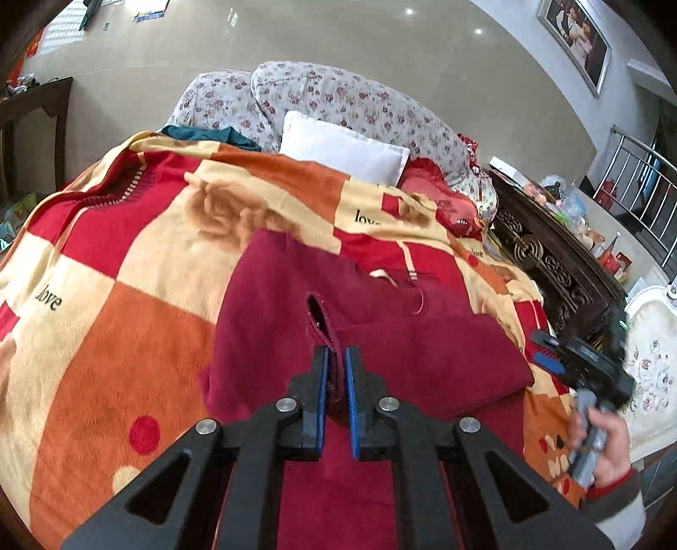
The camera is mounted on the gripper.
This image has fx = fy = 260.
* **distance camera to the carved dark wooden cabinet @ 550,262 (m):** 0.86
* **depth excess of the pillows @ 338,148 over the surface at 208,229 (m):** 0.42
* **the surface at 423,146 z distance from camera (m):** 0.82
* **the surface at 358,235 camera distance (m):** 0.45
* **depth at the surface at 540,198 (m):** 0.99
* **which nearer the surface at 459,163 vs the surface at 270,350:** surface at 270,350
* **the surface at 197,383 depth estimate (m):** 0.19
